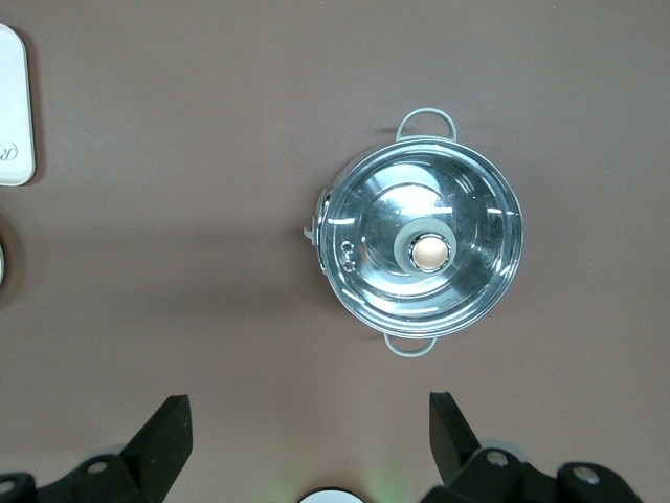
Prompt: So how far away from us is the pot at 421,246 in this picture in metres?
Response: 0.435 meters.

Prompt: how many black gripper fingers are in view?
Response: There are two black gripper fingers in view.

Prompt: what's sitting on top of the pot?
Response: A clear lid with a round knob is on top of the pot.

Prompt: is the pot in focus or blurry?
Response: The pot is in focus, with crisp edges.

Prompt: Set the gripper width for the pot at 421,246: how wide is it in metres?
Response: 0.242 meters.

